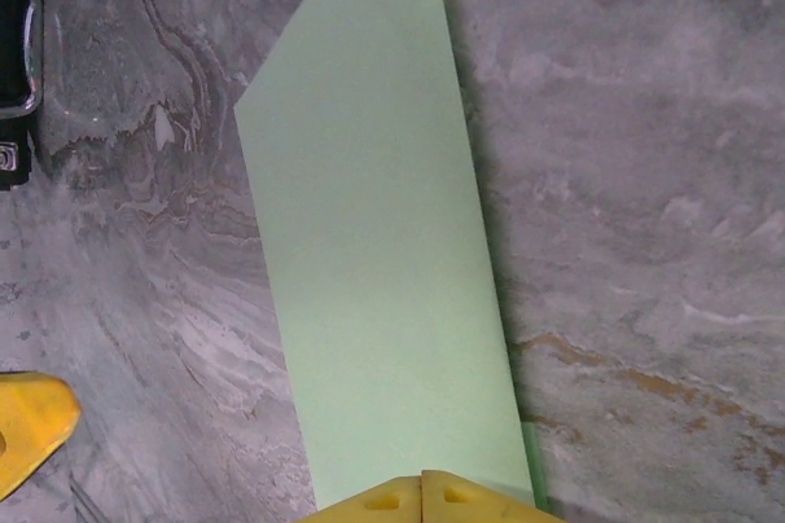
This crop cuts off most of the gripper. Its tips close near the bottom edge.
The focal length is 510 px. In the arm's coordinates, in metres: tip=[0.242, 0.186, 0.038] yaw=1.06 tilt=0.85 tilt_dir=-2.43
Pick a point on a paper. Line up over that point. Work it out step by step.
Paper: at (350, 115)
Going straight down, the gripper lands at: (500, 456)
Offset right in the picture ≈ -0.046 m
Offset up in the picture ≈ 0.076 m
Picture right, in the arm's axes = (cos(yaw), sin(yaw)) = (cos(1.06), sin(1.06)) = (0.489, 0.872)
Picture up, in the arm's axes = (-sin(yaw), cos(yaw)) = (-0.872, 0.489)
Move = offset right × picture right + offset up × picture up = -0.046 × (0.489, 0.872) + 0.076 × (-0.872, 0.489) = (-0.089, -0.003) m
Target = tip + move = (0.242, 0.186) + (-0.089, -0.003) = (0.153, 0.183) m
Distance to move = √((-0.089)² + (-0.003)²) = 0.089 m
Lined up before the move (within 0.02 m)? 0.089 ≥ 0.02, so no
